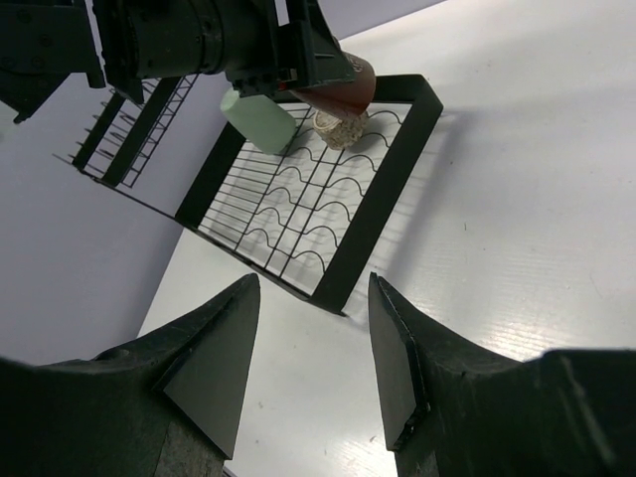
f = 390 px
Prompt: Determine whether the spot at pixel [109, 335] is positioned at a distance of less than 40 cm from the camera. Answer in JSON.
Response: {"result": false}

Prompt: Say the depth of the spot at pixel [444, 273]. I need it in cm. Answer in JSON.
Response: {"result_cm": 39.8}

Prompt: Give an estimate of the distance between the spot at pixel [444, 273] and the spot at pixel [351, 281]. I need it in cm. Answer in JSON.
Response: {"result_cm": 9.8}

